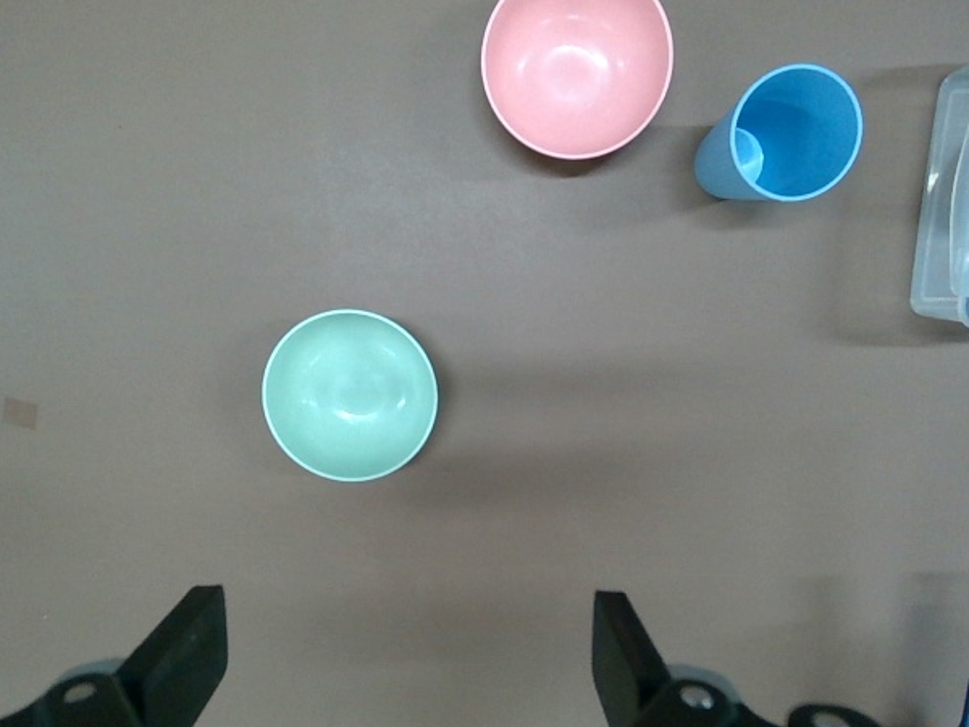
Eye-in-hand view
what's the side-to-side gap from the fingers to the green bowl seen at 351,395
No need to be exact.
left by 7 cm
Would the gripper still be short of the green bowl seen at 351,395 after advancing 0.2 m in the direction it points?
yes
